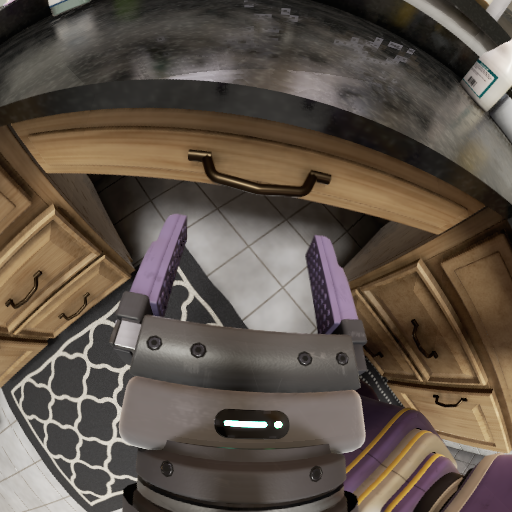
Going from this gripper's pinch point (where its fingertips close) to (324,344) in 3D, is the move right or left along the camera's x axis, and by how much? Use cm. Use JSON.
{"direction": "right", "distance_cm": 2.5}

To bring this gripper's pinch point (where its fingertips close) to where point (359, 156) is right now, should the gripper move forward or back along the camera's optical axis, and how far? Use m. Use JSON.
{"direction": "forward", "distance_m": 0.049}

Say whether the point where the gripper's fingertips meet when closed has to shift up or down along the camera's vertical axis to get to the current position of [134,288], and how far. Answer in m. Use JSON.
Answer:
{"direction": "down", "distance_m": 0.023}

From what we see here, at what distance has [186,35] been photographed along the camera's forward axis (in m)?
0.128

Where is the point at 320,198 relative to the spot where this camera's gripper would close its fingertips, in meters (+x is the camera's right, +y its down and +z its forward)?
(0.073, -0.051, 0.117)

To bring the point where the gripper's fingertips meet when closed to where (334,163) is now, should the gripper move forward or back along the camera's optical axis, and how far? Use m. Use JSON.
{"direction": "forward", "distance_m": 0.059}

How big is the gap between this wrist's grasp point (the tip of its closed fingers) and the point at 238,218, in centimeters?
82.7

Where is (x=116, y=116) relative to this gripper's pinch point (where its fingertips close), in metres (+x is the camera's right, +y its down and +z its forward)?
(-0.112, -0.105, 0.020)

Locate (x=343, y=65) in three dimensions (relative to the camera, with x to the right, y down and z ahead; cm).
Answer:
(7.2, -15.7, 14.3)

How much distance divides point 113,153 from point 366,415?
61.3cm

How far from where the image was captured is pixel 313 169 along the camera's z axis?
20.0 cm

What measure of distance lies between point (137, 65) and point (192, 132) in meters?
0.073

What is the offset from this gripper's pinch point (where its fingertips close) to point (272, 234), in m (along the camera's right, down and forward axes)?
(0.069, -0.075, 0.813)

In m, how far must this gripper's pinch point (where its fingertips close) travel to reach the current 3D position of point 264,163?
0.101

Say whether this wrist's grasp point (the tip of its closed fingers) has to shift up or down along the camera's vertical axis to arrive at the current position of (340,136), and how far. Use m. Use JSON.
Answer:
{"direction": "up", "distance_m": 0.066}

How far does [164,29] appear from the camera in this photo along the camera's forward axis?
13.2 cm

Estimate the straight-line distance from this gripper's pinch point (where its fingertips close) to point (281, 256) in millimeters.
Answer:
795

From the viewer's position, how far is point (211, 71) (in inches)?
4.26

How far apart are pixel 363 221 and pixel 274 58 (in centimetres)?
105.0

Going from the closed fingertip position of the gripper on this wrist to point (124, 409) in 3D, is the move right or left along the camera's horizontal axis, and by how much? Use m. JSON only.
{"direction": "left", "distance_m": 0.030}
